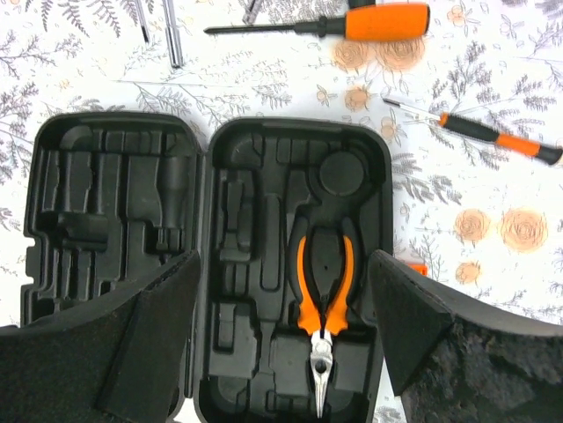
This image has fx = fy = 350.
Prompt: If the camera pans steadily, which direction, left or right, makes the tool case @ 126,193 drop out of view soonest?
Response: right

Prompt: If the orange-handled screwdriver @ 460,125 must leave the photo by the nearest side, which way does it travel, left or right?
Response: right

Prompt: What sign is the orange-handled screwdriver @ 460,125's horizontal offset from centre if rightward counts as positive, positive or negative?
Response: positive

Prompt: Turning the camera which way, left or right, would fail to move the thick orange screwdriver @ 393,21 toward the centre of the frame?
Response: left

